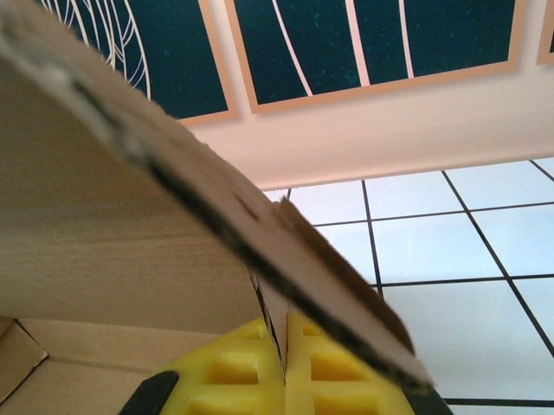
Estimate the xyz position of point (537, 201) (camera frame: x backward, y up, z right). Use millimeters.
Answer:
(-343, 9, 264)

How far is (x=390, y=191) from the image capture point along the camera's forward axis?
1.370 ft

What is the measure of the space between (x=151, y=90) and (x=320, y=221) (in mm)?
303

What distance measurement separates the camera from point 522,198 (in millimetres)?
352

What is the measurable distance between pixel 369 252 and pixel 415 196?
0.370 feet

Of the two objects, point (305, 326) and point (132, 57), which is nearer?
point (305, 326)

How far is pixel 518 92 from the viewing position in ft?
1.355

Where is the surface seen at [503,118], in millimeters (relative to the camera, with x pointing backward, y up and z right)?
(-430, 118, 288)

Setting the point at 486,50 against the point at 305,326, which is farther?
the point at 486,50

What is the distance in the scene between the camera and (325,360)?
7.0cm

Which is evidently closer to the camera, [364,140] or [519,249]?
[519,249]

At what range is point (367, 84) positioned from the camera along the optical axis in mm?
433

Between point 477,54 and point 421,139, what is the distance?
0.373 feet

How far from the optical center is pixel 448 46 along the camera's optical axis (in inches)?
15.71

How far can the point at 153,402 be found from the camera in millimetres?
55

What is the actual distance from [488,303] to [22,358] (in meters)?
0.372

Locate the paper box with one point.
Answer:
[112, 216]

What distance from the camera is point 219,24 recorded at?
0.421 metres
